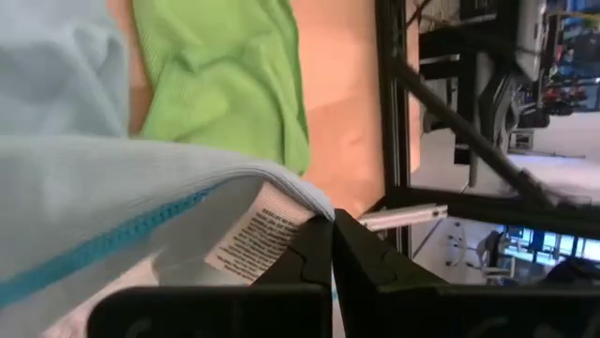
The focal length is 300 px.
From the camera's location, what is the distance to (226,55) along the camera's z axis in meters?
0.250

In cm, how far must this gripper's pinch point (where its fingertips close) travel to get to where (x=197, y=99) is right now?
16.8

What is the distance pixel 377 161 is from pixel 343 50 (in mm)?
197

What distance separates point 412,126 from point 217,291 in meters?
0.617

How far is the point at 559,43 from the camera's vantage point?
2.735 metres

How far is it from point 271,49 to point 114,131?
15.7 centimetres

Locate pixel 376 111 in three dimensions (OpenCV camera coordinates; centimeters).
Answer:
(12.2, -10.0, 50.0)

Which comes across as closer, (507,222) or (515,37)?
(507,222)

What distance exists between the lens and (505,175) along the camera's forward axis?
0.422 meters

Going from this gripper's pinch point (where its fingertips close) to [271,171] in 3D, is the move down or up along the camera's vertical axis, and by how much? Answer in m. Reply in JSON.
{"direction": "up", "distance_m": 0.019}

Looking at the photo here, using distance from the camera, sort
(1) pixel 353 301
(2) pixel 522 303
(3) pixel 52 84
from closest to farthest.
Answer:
(2) pixel 522 303 → (1) pixel 353 301 → (3) pixel 52 84

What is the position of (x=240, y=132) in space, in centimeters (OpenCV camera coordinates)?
(-5.3, -3.4, 26.2)

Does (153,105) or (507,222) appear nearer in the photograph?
(153,105)

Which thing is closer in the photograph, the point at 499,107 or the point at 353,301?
the point at 353,301

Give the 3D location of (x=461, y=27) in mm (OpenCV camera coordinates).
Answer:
(414, -374, 780)

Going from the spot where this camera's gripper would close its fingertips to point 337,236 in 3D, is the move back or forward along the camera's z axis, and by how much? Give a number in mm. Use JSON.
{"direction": "back", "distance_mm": 23}

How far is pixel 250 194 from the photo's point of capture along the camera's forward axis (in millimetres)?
102

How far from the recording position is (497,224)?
0.442 meters

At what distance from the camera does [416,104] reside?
587 millimetres

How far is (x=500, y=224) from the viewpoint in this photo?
43.9 centimetres

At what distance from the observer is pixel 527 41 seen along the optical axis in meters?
0.725

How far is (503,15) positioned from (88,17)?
0.864 metres

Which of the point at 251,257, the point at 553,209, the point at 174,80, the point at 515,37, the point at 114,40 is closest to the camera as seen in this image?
the point at 251,257

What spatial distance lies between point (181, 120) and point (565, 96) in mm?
3889

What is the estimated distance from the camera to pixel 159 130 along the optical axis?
0.214 metres

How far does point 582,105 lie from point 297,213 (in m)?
4.004

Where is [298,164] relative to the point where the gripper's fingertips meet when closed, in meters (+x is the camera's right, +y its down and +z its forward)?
(-0.014, -0.026, 0.201)
